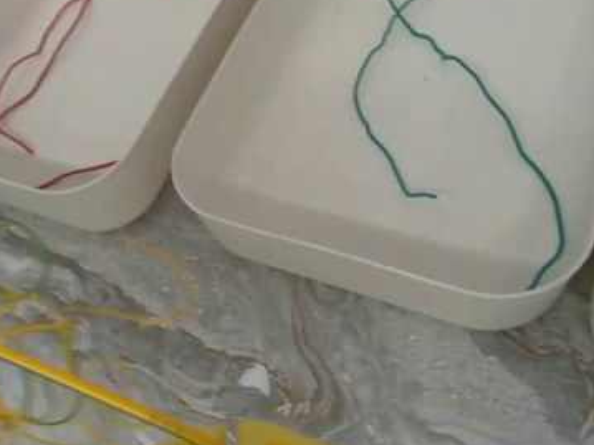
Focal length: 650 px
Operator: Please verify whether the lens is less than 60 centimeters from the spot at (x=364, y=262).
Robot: Yes.
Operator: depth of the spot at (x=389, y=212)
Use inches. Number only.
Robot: 18.0
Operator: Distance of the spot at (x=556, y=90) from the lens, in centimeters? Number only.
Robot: 48.4
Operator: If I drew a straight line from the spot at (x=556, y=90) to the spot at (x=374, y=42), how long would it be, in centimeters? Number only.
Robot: 14.3
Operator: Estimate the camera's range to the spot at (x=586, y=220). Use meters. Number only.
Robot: 0.388
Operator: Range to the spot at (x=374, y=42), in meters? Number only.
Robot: 0.536
